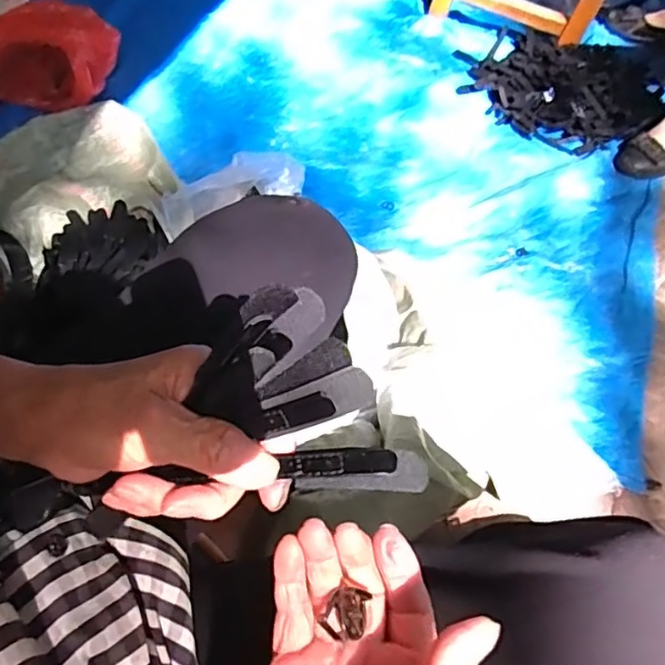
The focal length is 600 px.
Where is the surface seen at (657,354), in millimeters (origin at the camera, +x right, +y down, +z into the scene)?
(474, 35, 1011)

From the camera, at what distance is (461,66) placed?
4.338 ft

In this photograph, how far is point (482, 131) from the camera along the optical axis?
4.070 feet

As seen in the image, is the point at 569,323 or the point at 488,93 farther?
the point at 488,93

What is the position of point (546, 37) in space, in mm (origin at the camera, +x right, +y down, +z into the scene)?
(414, -599, 1338)

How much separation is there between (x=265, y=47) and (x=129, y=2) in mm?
349

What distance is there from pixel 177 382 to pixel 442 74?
123.0cm

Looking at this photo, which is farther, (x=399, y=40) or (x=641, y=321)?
(x=399, y=40)

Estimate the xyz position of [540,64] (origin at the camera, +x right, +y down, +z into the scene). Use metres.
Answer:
(0.385, -0.521, 1.275)

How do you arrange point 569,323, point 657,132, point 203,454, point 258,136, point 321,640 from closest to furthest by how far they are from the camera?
point 203,454, point 321,640, point 569,323, point 258,136, point 657,132

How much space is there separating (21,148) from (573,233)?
0.959 meters

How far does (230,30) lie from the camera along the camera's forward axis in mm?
1244

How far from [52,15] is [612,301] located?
105.3 cm

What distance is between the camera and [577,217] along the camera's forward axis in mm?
1156

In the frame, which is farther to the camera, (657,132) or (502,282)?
(657,132)

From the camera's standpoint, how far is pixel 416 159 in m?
1.174

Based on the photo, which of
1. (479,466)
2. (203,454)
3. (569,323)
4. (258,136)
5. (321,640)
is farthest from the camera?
(258,136)

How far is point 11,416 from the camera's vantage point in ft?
0.758

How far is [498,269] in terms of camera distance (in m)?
1.055

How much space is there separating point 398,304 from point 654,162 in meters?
0.662

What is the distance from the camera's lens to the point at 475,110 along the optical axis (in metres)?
1.265

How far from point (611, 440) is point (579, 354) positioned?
14.5cm

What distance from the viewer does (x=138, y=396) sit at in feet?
0.768
